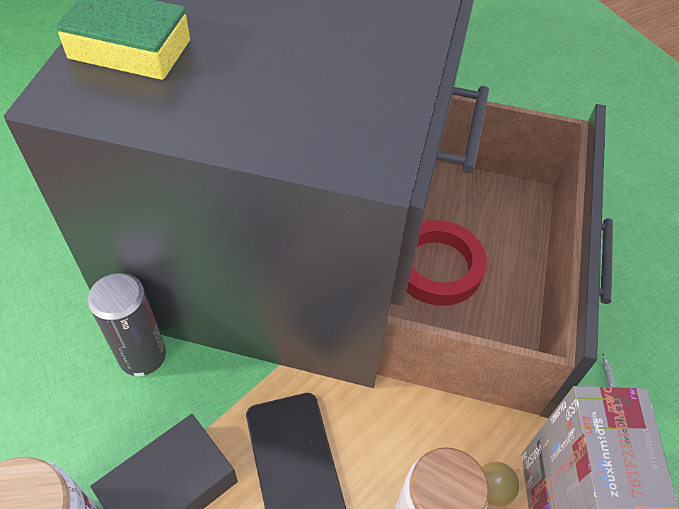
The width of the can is 0.05 meters.
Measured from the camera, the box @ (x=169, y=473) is 0.64 meters away.
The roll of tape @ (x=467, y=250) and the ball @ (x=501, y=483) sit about 0.29 meters from each other.
